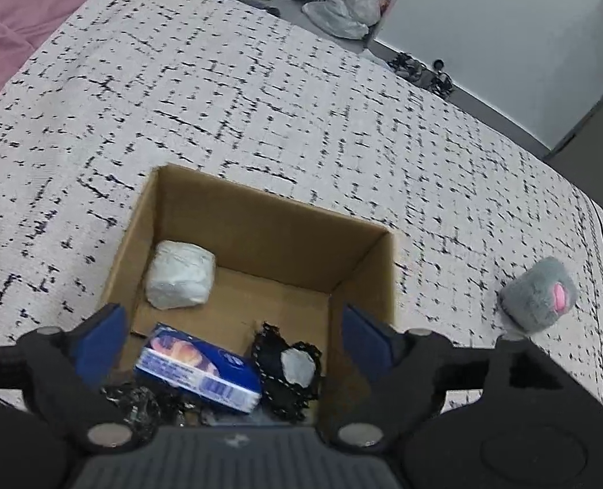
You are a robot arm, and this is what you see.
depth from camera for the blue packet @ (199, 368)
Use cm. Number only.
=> 22.8
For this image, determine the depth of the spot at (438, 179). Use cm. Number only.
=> 50.1
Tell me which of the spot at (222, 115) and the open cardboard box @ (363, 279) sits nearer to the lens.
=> open cardboard box @ (363, 279)
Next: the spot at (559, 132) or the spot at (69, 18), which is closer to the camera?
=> spot at (69, 18)
